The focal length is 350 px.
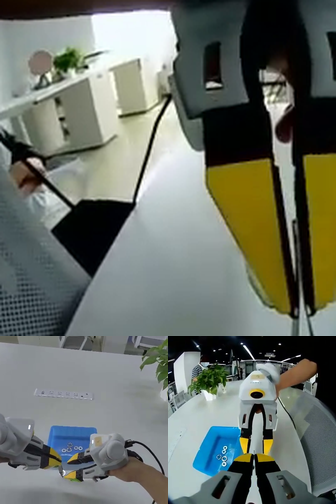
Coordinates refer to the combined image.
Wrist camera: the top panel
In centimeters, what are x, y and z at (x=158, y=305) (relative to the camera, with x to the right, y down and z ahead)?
(-1.0, 9.7, 24.5)

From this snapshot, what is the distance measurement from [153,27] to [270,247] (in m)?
4.634

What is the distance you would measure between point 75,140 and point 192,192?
3.282m

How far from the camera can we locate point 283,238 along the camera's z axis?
0.312 feet

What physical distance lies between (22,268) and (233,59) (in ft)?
0.746

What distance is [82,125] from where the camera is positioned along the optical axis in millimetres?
3415

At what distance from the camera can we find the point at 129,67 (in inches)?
158.59

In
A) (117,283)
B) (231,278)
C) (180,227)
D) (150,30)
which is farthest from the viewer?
(150,30)

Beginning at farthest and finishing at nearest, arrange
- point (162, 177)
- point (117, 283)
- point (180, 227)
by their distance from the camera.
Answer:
point (162, 177)
point (180, 227)
point (117, 283)

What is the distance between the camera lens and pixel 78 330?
24.3cm

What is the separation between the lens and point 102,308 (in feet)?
0.844

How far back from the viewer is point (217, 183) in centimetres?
10.5

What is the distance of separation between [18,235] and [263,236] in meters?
0.234

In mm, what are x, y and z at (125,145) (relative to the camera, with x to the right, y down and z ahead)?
(-397, -212, 3238)

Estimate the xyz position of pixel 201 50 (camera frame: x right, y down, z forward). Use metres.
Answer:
(0.010, -0.045, 0.131)

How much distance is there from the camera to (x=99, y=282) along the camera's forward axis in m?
0.290

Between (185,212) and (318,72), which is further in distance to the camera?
(185,212)

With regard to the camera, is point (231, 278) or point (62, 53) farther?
point (62, 53)

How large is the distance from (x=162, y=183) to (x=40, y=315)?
0.747 feet

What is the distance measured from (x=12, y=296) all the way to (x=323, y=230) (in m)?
0.241

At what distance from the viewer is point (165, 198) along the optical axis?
399mm

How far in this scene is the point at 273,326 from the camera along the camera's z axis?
196mm

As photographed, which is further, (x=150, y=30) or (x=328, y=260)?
(x=150, y=30)
